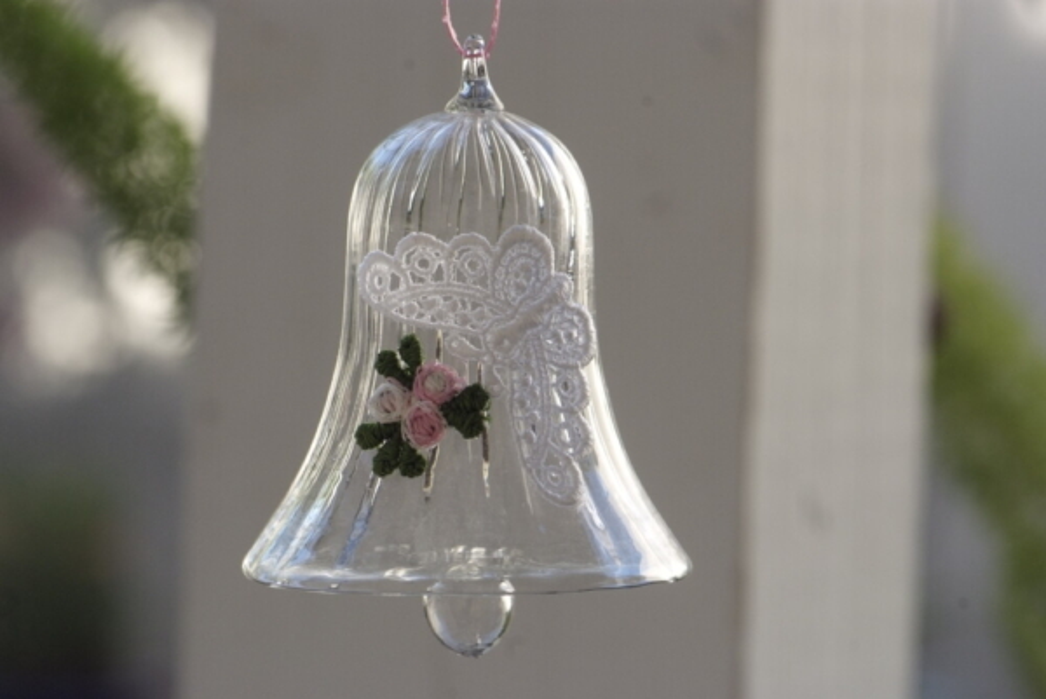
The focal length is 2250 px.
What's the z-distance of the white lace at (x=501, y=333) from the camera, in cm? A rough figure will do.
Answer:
33 centimetres
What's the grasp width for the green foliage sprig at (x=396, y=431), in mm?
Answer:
18 millimetres
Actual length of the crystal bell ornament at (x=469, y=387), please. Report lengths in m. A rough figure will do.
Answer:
0.09 metres
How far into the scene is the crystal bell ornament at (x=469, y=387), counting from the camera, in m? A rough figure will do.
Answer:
0.32 metres
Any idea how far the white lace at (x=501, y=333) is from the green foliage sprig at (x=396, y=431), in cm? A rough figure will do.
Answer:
2 centimetres
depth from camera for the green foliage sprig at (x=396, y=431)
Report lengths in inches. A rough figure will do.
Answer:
13 inches
